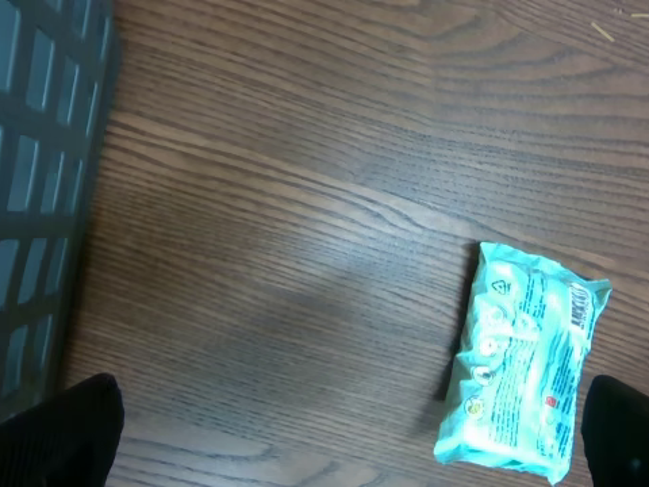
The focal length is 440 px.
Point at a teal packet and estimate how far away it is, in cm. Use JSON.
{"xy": [536, 309], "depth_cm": 25.0}
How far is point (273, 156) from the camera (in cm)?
26.0
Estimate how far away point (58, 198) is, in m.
0.208
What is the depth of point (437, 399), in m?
0.271
